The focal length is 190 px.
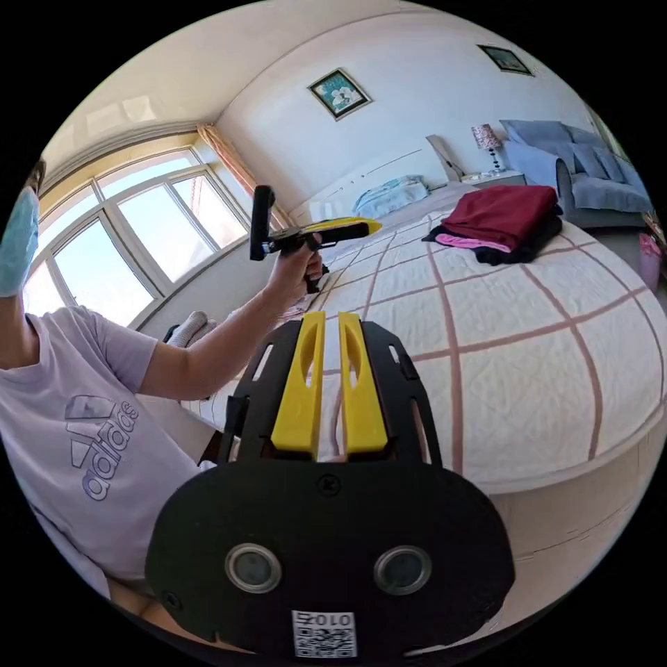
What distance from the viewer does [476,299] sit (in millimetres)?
284

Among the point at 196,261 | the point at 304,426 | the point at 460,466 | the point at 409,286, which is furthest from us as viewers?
the point at 196,261

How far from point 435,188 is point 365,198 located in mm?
675

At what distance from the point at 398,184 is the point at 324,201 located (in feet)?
3.096

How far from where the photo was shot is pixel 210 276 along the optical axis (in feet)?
4.789

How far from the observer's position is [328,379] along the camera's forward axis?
0.345 m

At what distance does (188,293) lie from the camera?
1.302m

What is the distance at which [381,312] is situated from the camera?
42.3 cm

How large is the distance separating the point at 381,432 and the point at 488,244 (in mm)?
489

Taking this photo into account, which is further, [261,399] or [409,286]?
[409,286]

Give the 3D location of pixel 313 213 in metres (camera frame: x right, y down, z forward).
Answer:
(-0.247, -1.577, 2.127)

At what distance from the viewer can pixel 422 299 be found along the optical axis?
373 mm

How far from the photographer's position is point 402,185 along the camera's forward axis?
134.5cm

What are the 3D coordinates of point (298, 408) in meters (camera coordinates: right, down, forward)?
(-0.013, 0.026, 0.070)

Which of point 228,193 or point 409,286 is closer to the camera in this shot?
point 409,286

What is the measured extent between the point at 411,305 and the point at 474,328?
0.500 ft

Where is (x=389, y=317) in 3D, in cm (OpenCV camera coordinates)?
(11.8, -4.7, 39.2)

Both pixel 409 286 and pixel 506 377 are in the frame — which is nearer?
pixel 506 377

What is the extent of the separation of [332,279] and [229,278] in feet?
4.240

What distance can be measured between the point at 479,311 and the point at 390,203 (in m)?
1.617

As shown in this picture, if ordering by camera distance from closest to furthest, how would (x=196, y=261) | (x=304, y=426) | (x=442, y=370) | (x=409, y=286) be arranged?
(x=304, y=426), (x=442, y=370), (x=409, y=286), (x=196, y=261)

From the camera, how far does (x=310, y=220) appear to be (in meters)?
2.186

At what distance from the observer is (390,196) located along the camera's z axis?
1381 millimetres
